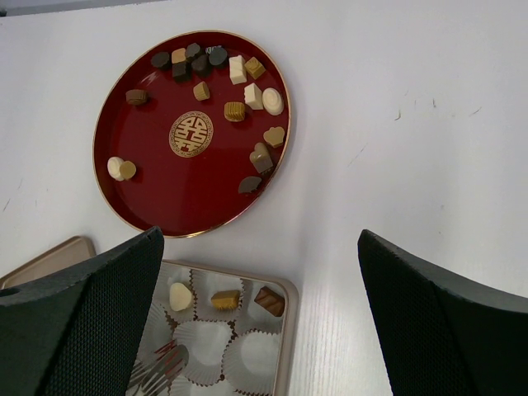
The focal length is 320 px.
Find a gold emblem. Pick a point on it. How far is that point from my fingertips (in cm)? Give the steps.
Where the fingertips would meet: pixel (259, 236), depth ≈ 14.9 cm
Gold emblem: pixel (191, 134), depth ≈ 46.1 cm
Forward = object depth - fingertip depth = 46.1 - 14.9 = 31.2 cm
Right of the fingertips ≈ -10.2 cm
Down from the fingertips ≈ -10.9 cm
Distance = √(forward² + right² + down²) = √(31.2² + (-10.2)² + (-10.9)²) = 34.6 cm
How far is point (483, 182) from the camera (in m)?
0.349
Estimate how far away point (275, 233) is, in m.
0.402
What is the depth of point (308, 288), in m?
0.378
